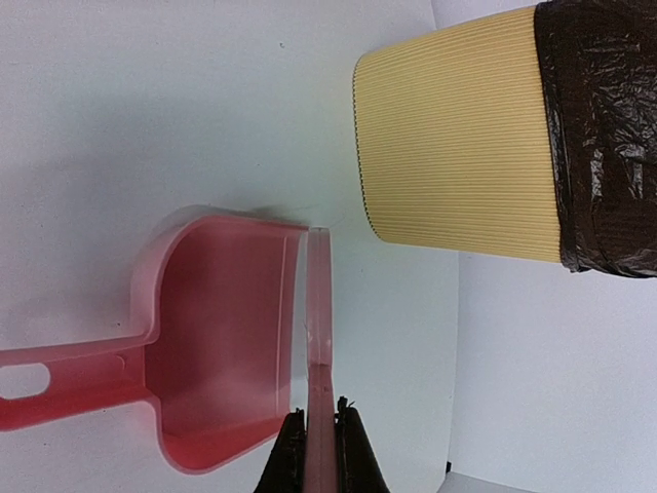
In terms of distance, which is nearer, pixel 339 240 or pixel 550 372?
pixel 339 240

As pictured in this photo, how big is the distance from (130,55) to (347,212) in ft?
0.672

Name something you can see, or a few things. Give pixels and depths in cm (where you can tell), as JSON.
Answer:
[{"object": "pink dustpan", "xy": [221, 344], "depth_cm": 19.9}, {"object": "thin pink brush", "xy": [319, 329]}]

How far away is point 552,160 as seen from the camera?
193 millimetres

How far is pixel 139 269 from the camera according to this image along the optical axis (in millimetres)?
153

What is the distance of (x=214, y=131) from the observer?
190mm

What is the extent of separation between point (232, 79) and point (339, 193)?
0.421 ft

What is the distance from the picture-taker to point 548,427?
1.713 ft

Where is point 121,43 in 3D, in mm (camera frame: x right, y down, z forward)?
(-101, -103, 139)

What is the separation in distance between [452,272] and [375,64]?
35.4cm

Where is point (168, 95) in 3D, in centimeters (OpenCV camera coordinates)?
(-8.1, -8.1, 16.4)

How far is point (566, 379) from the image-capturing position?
49.3cm

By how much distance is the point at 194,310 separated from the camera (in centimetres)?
18.4

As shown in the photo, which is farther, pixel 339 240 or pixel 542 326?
pixel 542 326

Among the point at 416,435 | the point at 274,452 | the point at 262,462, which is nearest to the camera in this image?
the point at 274,452

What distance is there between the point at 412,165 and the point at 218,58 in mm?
167

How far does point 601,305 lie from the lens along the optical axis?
441 millimetres

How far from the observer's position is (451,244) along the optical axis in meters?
0.292
